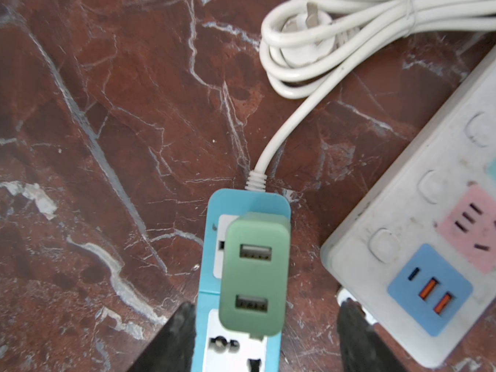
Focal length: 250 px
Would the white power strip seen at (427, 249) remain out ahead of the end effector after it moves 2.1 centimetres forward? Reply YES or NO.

YES.

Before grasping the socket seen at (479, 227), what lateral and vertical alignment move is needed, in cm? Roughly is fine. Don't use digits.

Right: twelve centimetres, then up: zero centimetres.

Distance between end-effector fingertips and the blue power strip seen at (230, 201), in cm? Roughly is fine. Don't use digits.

Six centimetres.

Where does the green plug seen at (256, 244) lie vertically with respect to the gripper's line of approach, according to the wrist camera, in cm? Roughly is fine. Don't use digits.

Up: two centimetres.

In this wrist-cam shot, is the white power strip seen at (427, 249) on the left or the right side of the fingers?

Right.

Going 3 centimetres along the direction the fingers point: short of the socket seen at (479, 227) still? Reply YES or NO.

YES.

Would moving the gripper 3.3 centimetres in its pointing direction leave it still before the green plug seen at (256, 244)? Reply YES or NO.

NO.

